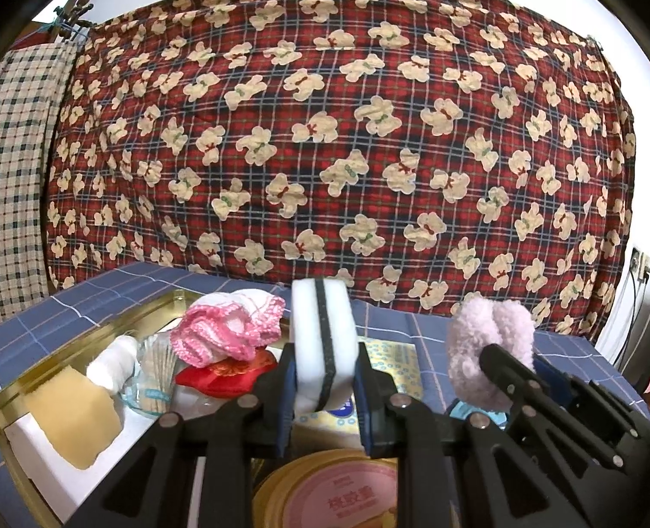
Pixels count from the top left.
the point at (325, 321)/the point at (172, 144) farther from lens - the point at (172, 144)
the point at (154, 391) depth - 0.148 m
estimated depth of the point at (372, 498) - 0.090 m
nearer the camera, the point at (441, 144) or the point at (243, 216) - the point at (441, 144)
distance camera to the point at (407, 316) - 0.446 m
